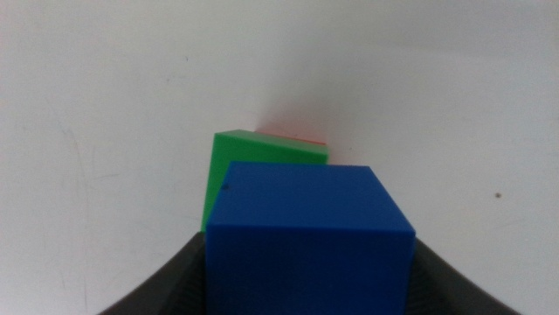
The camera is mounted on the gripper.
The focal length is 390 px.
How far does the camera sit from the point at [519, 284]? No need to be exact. Estimated at 0.25 meters.
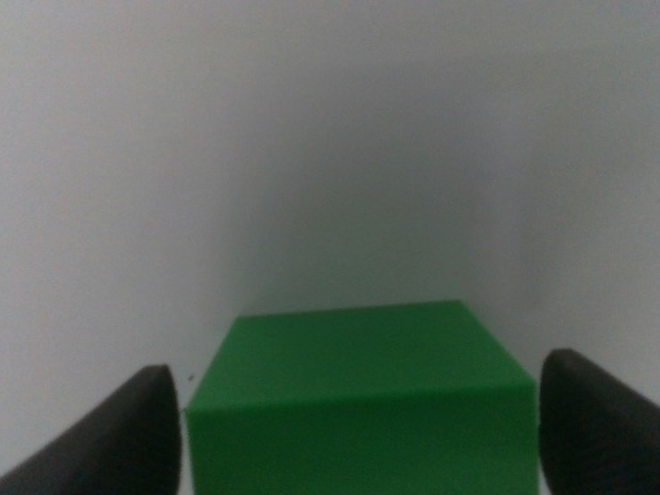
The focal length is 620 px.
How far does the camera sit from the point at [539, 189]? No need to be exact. Estimated at 0.14 meters.
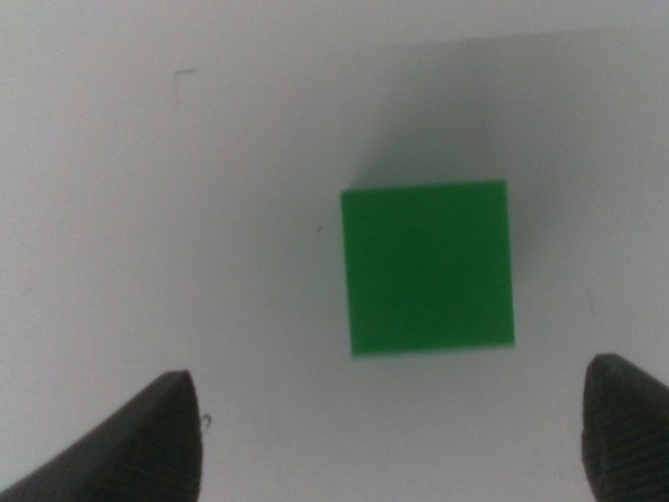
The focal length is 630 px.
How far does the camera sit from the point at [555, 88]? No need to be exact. Estimated at 0.22 meters.
